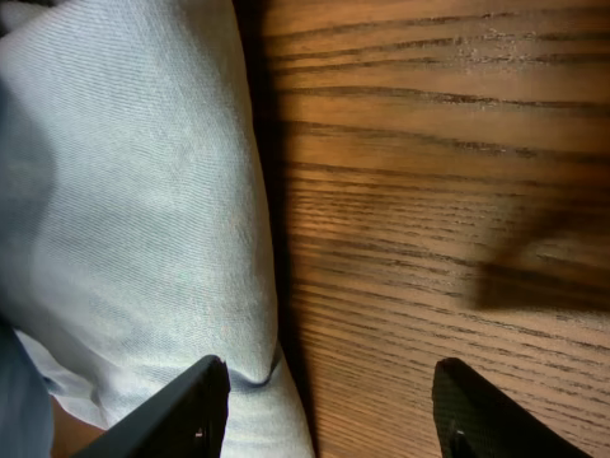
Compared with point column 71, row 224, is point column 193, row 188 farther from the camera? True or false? False.
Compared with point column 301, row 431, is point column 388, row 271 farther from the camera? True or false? False.
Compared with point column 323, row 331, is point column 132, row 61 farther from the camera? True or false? False.
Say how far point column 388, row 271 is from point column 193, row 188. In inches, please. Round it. Approximately 2 inches.
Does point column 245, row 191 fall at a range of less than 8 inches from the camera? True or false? True.
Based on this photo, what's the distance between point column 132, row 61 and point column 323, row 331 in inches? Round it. Approximately 4 inches.
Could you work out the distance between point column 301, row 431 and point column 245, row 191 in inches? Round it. Approximately 4 inches.
